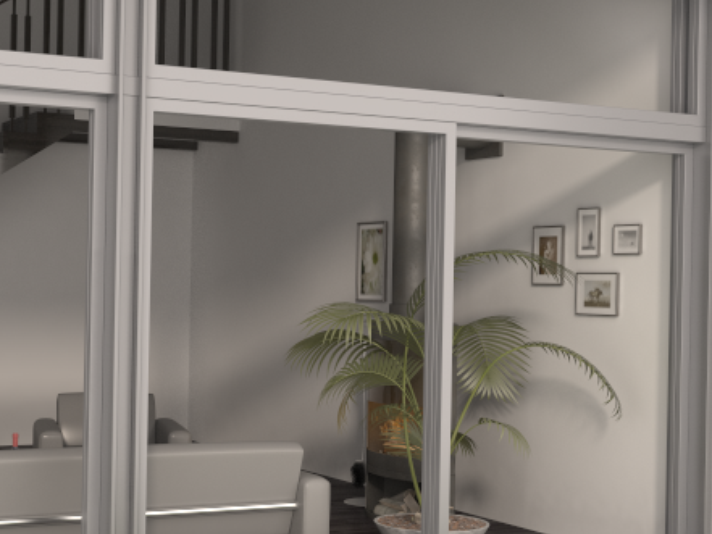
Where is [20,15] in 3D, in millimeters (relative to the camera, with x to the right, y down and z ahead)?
(-3191, -2392, 13469)

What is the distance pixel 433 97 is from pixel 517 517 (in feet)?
10.8

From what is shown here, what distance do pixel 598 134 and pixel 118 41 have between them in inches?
99.4

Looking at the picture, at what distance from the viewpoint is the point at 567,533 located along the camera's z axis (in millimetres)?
8410

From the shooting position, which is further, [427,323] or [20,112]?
[20,112]

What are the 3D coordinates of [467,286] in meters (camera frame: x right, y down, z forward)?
(0.72, 0.13, 9.35)

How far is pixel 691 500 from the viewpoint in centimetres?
741

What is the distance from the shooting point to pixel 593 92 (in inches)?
327

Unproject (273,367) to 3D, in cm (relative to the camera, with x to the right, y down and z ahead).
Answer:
(-68, 82, 1174)

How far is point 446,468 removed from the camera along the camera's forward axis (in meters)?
6.61

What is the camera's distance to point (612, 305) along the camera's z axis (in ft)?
26.6

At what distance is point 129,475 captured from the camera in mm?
5826

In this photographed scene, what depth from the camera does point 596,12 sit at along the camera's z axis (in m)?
8.30

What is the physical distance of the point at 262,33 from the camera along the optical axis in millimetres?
12064

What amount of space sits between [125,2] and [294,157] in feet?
18.7

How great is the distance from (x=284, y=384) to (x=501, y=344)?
3.38 meters

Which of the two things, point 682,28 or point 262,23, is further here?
point 262,23

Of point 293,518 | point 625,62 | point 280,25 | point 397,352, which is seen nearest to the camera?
point 293,518

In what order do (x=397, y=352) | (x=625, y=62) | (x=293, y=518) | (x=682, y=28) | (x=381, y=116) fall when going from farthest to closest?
(x=397, y=352) → (x=625, y=62) → (x=682, y=28) → (x=293, y=518) → (x=381, y=116)

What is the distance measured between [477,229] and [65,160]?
482 centimetres

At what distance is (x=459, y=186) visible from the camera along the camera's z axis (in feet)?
31.0

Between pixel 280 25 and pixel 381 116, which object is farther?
pixel 280 25

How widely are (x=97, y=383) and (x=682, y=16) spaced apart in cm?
365
